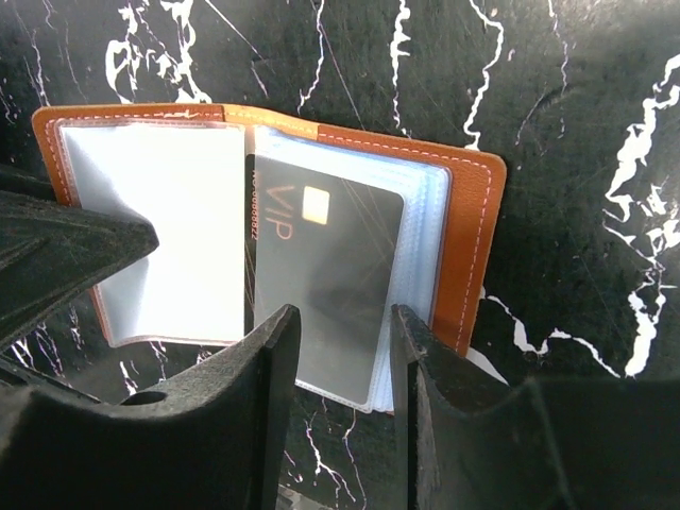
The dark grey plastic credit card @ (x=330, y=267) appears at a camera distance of sixteen centimetres.
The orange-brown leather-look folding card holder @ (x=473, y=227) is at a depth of thirteen centimetres.
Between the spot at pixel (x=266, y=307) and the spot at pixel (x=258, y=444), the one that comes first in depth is the spot at pixel (x=258, y=444).
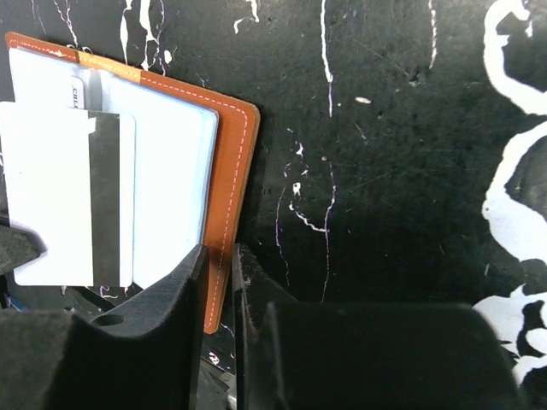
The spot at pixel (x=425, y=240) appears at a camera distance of eleven centimetres.
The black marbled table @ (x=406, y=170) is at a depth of eleven centimetres.
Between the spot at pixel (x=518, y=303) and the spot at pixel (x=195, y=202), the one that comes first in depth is the spot at pixel (x=518, y=303).
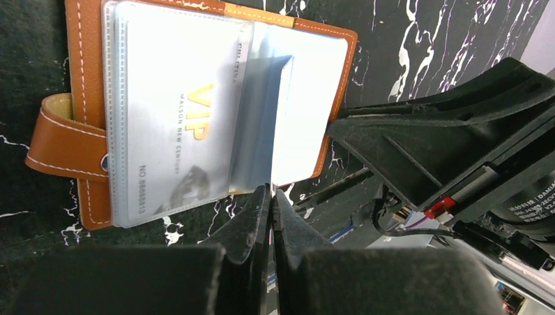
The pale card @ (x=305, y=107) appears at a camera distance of eighteen centimetres.
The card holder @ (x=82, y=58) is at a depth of ten centimetres.
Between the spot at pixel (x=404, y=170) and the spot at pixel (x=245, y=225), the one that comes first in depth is the spot at pixel (x=245, y=225).
